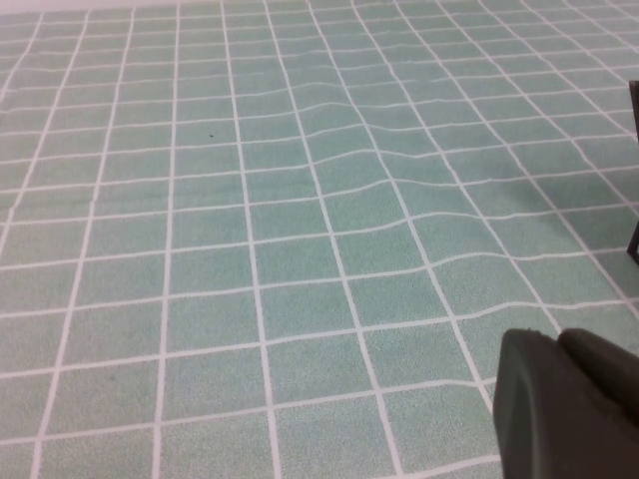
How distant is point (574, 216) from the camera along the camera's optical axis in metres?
0.353

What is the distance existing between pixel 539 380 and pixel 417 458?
0.153 m

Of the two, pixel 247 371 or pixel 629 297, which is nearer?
pixel 247 371

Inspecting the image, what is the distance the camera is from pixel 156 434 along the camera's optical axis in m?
0.239

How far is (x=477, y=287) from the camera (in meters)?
0.302

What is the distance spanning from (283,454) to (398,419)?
0.048m

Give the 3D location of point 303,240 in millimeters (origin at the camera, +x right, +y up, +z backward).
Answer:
(-7, 4, -333)

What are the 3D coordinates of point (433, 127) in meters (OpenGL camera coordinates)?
(0.085, 0.087, -0.437)

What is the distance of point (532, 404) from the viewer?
0.279 feet

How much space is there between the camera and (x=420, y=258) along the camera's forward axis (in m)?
0.320

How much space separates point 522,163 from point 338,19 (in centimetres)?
29.3

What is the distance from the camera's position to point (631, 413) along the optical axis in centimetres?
8.2

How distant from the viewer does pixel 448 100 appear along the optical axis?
1.539 feet

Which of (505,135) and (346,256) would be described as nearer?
(346,256)

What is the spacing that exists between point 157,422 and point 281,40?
1.376ft

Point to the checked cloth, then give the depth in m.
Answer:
(300, 249), 0.327 m

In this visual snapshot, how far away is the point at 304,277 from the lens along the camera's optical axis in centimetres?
30.9
